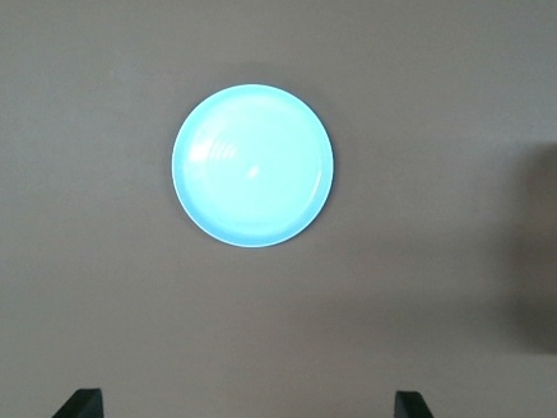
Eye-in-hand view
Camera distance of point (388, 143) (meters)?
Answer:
approximately 0.586 metres
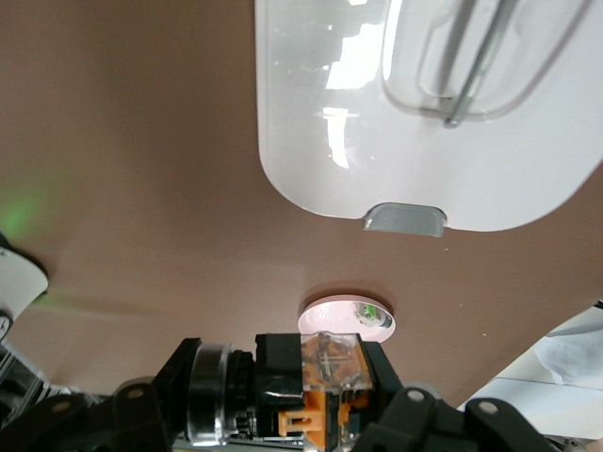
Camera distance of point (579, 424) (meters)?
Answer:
approximately 1.110 metres
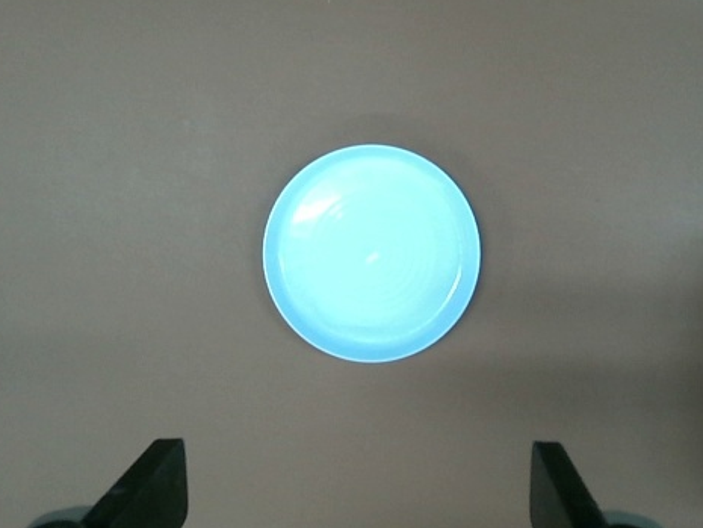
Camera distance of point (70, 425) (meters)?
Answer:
approximately 0.543 metres
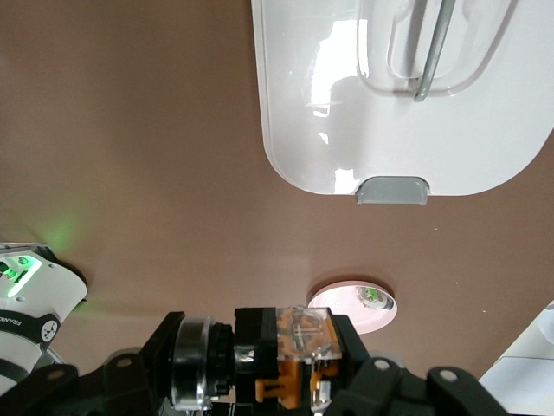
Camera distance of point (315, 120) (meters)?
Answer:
approximately 0.271 metres
